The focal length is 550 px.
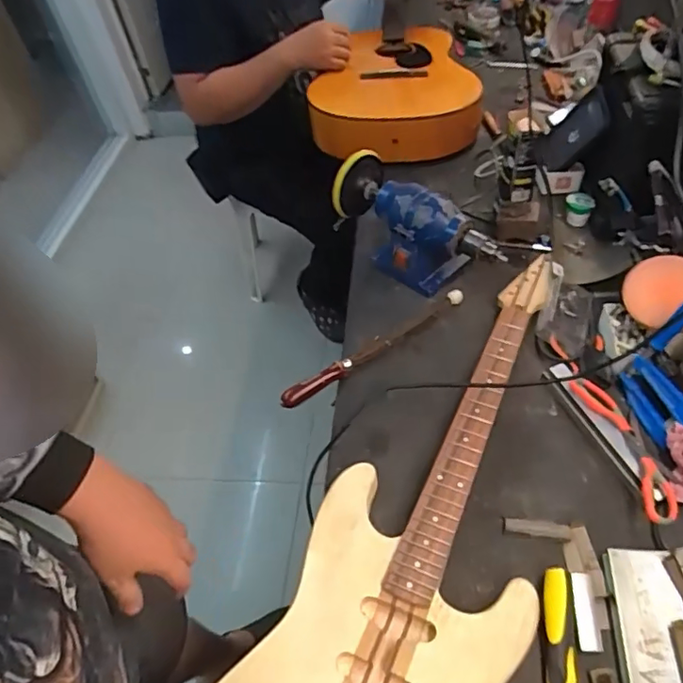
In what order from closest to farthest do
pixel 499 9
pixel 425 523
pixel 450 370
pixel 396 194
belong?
pixel 425 523
pixel 450 370
pixel 396 194
pixel 499 9

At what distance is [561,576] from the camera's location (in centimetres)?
59.3

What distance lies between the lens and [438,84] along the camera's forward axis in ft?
4.370

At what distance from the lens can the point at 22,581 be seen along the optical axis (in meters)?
0.361

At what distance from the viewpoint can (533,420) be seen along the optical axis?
768mm

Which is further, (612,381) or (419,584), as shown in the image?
(612,381)

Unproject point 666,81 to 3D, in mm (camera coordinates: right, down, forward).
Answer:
(492, -393, 801)

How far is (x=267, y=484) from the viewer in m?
1.608

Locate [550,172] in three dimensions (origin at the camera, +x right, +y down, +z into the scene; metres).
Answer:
(0.425, -0.341, 1.089)

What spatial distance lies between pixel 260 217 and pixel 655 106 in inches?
59.40

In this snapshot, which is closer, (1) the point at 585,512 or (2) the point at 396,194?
(1) the point at 585,512

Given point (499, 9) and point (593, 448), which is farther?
point (499, 9)

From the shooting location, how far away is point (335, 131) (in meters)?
1.220

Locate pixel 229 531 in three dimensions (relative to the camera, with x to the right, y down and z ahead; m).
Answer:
(-0.306, 0.531, 1.560)

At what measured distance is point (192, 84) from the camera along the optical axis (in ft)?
4.496

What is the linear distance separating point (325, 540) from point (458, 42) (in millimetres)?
1453

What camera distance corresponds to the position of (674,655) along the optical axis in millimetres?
536

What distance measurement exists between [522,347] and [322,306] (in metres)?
1.161

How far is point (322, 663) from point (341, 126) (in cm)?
100.6

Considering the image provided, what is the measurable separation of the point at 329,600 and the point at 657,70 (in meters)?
0.879

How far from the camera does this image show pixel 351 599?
23.96 inches

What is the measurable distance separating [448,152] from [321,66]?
1.254 feet

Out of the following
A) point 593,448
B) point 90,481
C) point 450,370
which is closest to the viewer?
point 90,481
